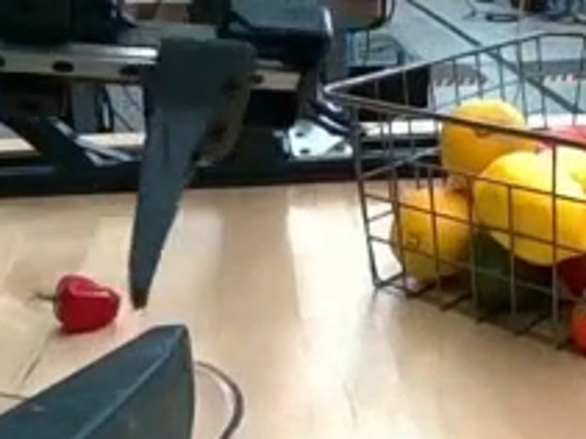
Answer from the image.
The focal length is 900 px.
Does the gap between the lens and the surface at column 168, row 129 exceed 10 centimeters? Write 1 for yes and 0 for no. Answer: 1
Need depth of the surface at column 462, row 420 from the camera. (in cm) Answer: 41.7 centimeters
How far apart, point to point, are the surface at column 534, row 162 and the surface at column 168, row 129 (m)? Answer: 0.273 meters
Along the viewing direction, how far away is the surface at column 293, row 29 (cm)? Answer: 27.4 centimeters
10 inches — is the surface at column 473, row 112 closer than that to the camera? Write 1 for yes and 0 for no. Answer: 0
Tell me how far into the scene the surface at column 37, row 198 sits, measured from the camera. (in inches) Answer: 29.5 inches
